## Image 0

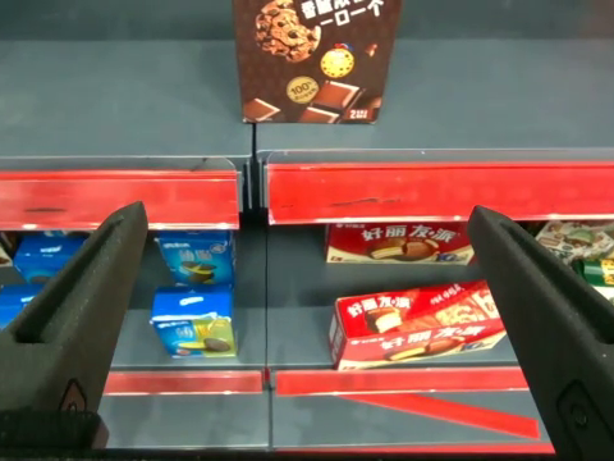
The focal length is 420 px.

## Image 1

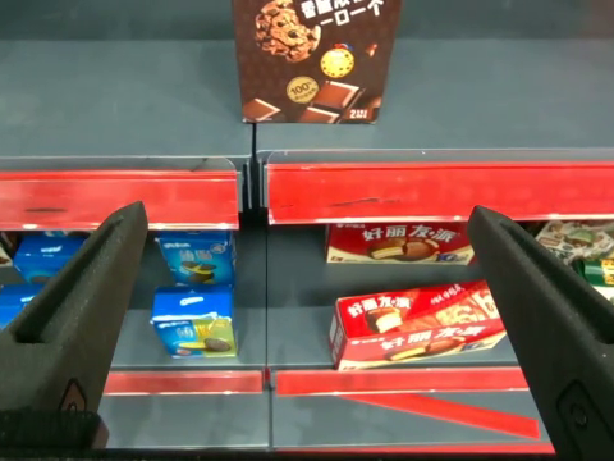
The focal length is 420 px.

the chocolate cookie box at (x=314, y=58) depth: 258 millimeters
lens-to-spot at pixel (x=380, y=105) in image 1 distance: 298 millimeters
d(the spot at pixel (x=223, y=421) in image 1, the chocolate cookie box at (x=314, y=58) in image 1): 644 millimeters
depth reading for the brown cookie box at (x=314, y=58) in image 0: 258 millimeters
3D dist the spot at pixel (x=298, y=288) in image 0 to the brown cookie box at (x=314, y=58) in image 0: 475 millimeters
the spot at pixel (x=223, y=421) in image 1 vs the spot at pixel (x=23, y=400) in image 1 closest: the spot at pixel (x=23, y=400) in image 1
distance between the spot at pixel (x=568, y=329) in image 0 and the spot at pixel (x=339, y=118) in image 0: 241 millimeters
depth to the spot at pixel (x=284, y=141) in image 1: 290 millimeters
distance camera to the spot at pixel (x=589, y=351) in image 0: 78 millimeters
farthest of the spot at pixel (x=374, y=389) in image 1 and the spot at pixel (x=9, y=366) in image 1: the spot at pixel (x=374, y=389) in image 1
